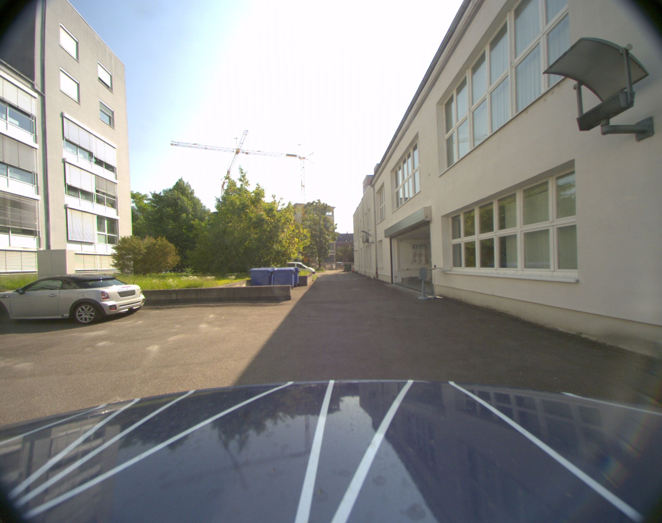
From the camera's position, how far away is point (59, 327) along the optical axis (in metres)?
6.77

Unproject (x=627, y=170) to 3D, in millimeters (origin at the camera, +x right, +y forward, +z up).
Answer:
(4200, 3311, 1329)

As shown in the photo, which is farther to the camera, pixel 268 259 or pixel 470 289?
pixel 268 259

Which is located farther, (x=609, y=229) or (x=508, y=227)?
(x=508, y=227)

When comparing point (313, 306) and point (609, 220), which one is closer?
point (609, 220)

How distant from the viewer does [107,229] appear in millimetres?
18931

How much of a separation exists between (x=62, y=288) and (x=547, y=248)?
1254 centimetres

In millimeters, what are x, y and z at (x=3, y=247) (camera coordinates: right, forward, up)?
(-17355, 12260, 872)

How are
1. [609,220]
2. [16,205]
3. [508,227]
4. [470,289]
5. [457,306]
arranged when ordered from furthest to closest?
[16,205] > [457,306] > [470,289] > [508,227] > [609,220]

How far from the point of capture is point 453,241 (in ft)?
28.4

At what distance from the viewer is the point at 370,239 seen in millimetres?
22416

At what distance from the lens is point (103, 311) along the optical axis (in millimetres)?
6532

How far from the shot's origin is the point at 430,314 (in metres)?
6.90

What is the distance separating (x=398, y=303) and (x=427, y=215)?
3.91 m

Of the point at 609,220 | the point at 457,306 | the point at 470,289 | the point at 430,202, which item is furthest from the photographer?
the point at 430,202

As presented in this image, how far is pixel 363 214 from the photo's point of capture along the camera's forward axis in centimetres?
2587

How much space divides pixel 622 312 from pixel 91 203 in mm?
26977

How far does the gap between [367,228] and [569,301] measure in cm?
2005

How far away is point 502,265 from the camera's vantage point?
20.6ft

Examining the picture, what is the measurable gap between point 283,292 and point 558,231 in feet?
26.1

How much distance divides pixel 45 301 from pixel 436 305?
11560 mm

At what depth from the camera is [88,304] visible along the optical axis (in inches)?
252

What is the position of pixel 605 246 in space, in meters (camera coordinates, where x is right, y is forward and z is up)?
(4.24, 3.60, 0.27)
